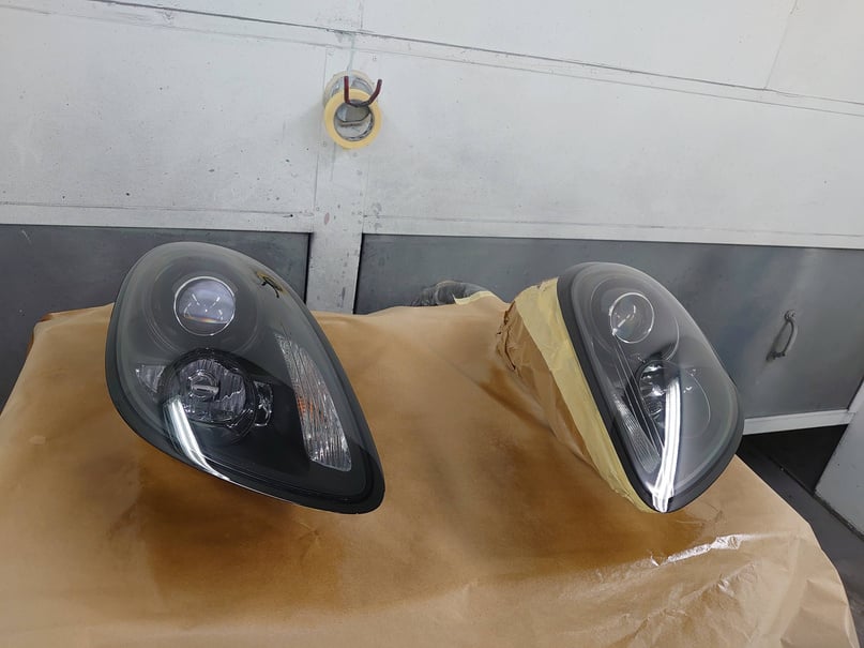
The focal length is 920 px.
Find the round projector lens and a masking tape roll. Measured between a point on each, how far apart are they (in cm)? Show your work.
Round projector lens: at (205, 305), depth: about 129.3 cm
Masking tape roll: at (333, 119), depth: about 197.6 cm
Offset in the image plane: about 42.7 cm
Depth offset = 197.6 - 129.3 = 68.3 cm
Distance = sqrt(offset in the image plane^2 + depth offset^2) = sqrt(42.7^2 + 68.3^2) = 80.5 cm
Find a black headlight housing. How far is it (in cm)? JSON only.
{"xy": [238, 378], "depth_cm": 126.7}
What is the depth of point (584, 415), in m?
1.388
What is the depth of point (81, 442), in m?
1.301
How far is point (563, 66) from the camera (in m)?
2.162
